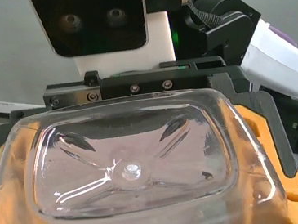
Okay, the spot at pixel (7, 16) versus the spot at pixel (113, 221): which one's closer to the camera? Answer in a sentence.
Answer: The spot at pixel (113, 221) is nearer the lens.
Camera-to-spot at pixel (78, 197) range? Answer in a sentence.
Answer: The spot at pixel (78, 197) sits about 67 mm away.
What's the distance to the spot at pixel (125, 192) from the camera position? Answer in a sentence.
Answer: It's roughly 68 mm from the lens.
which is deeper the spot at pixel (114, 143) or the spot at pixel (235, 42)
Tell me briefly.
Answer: Looks like the spot at pixel (235, 42).
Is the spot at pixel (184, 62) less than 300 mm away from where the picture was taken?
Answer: Yes.
